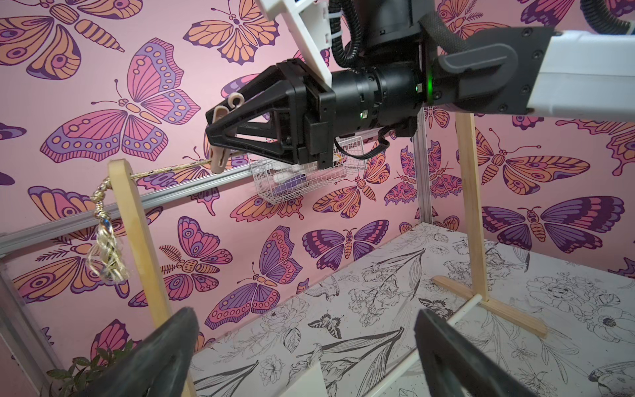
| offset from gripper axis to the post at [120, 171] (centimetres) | 15.4 left; 2.1 up |
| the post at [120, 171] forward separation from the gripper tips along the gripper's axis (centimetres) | 10.9 |
